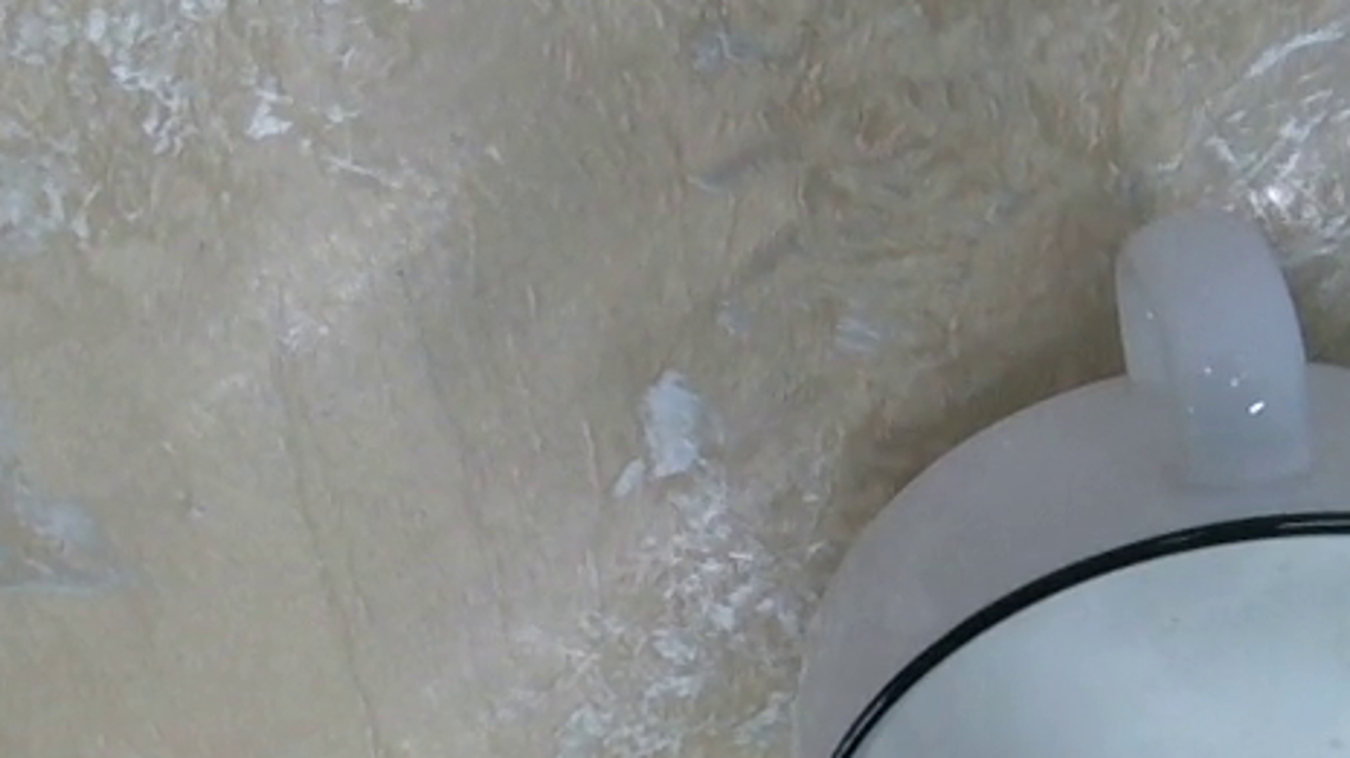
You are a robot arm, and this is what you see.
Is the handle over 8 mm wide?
yep
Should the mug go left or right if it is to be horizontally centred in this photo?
left
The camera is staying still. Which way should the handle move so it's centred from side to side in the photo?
left
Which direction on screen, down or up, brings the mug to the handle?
up
